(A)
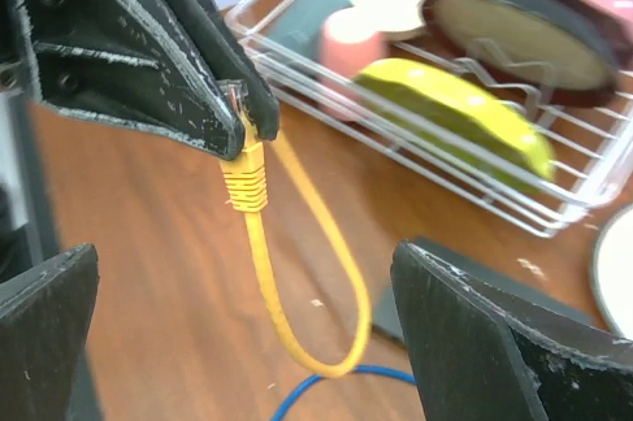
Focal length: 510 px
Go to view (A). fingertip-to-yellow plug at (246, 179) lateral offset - right: 0.001 m
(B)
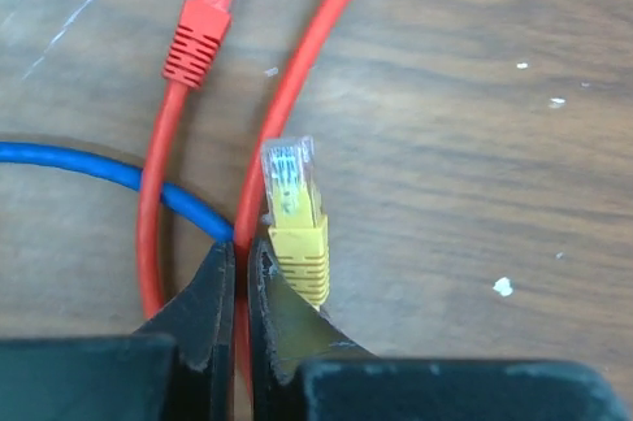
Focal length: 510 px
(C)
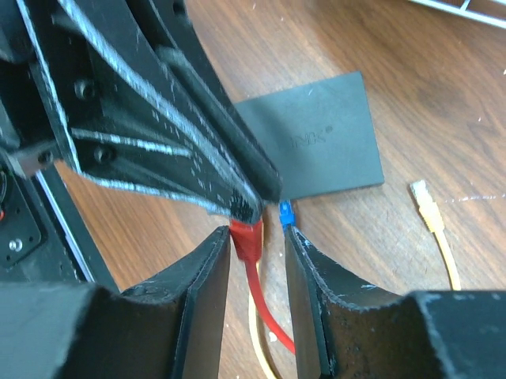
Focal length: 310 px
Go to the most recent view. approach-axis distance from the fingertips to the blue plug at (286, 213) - 0.083 m
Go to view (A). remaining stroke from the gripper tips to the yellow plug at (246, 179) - 0.027 m
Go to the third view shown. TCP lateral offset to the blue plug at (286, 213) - right: 0.026 m
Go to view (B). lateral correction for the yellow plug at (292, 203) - right
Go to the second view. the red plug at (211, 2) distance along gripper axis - 0.048 m
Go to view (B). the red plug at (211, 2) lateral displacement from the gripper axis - left: 0.008 m
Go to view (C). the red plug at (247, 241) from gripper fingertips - 0.012 m
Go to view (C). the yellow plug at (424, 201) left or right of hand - right
